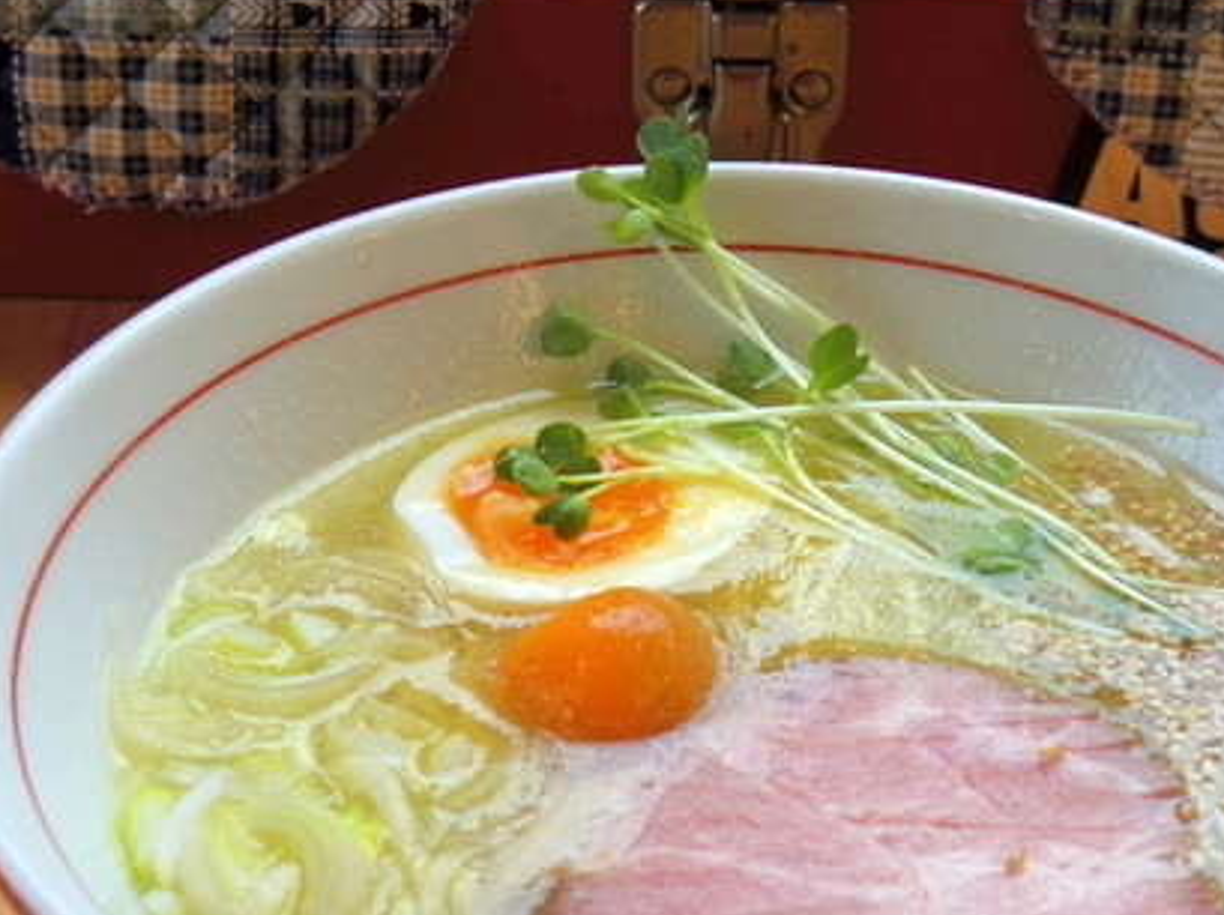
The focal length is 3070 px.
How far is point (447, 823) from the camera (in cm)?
40.0
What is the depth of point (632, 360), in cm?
47.7
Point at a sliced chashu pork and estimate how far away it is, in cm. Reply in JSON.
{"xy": [887, 874], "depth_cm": 38.9}
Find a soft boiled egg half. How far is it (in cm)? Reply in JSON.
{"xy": [552, 560], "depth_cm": 44.7}
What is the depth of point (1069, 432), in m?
0.468
